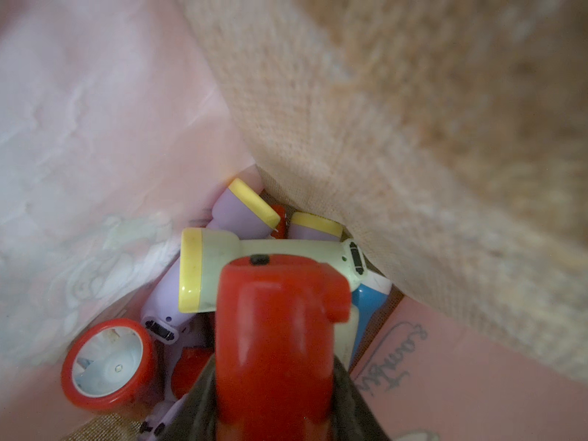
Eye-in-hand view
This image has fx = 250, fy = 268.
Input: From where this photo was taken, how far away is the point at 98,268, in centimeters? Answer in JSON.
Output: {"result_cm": 11.6}
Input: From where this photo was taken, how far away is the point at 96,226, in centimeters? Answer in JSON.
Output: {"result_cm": 9.7}
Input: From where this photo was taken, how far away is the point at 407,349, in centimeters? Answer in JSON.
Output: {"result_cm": 17.6}
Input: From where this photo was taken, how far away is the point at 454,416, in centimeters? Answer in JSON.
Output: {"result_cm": 12.6}
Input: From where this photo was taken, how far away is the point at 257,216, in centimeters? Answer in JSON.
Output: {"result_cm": 16.9}
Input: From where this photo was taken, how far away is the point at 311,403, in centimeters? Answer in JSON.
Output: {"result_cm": 6.2}
